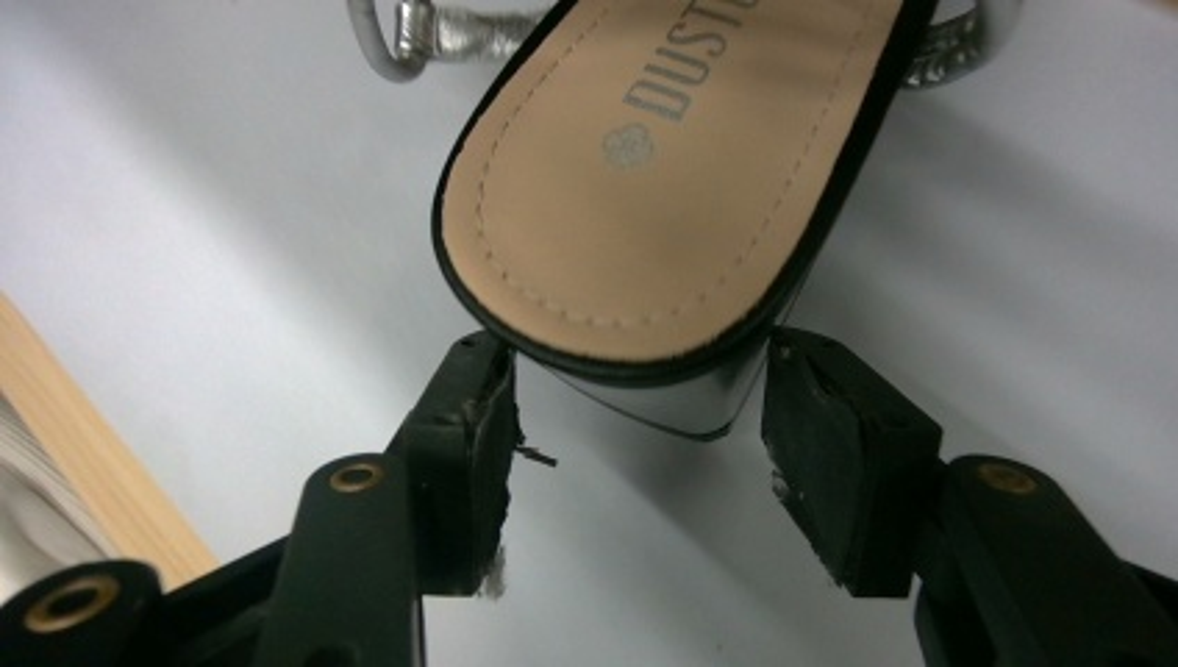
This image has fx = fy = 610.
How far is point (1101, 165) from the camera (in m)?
0.13
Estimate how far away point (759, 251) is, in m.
0.09
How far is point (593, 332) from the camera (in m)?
0.10
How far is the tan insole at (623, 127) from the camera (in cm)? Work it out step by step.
Physical size ≈ 5.1 cm
Opposite edges: (515, 77), (811, 213)
Size in the image = √((811 − 515)² + (213 − 77)²) = 326 px
Depth = focal length × physical size / size in the image = 610 × 5.1 / 326 = 9.5 cm
